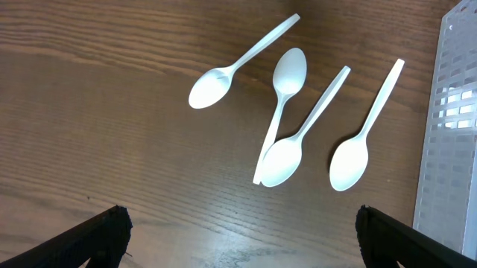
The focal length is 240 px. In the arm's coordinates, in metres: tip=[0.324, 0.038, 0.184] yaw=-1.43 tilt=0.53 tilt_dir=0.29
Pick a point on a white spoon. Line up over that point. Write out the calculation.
White spoon: pixel (282, 159)
Where the gripper would land: (252, 173)
Offset right in the image ~ 0.034 m
Offset up in the image ~ 0.017 m
Image right, in the arm's axes = (cos(yaw), sin(yaw)) = (cos(-1.43), sin(-1.43)) = (0.140, -0.990)
Image up, in the arm's axes = (-sin(yaw), cos(yaw)) = (0.990, 0.140)
Move = offset right * image right + offset up * image up = 0.034 * (0.140, -0.990) + 0.017 * (0.990, 0.140) = (0.022, -0.031) m
Goal = tip + move = (0.324, 0.038) + (0.022, -0.031) = (0.346, 0.007) m
Distance to move = sqrt(0.022**2 + (-0.031)**2) = 0.038 m
Lined up already (within 0.02 m)? 0.038 >= 0.02, so no
